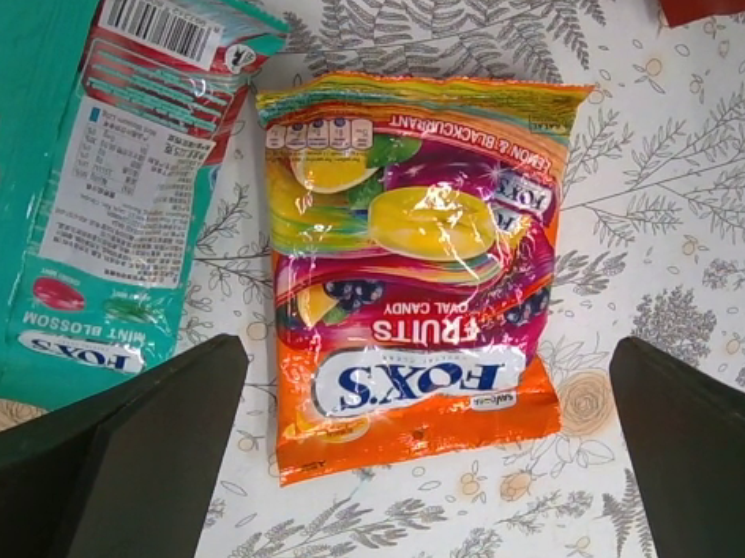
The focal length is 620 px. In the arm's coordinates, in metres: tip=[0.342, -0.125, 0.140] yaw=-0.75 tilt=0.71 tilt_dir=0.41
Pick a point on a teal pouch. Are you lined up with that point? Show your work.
Teal pouch: pixel (43, 166)
Where the gripper would land if lowered straight down: (343, 255)
Error right in the picture: about -0.101 m
Error up in the picture: about 0.038 m
Picture right, in the arm's axes = (cos(yaw), sin(yaw)) = (cos(-0.75), sin(-0.75)) = (0.732, -0.682)
Picture up, in the arm's axes = (-sin(yaw), cos(yaw)) = (0.682, 0.732)
Move = error right * picture right + error up * picture up = -0.101 * (0.732, -0.682) + 0.038 * (0.682, 0.732) = (-0.048, 0.097) m
New position = tip + move = (0.342, -0.125) + (-0.048, 0.097) = (0.294, -0.028) m
Distance to move = sqrt((-0.048)^2 + 0.097^2) = 0.108 m
Lined up (within 0.02 m)? 0.108 >= 0.02, so no
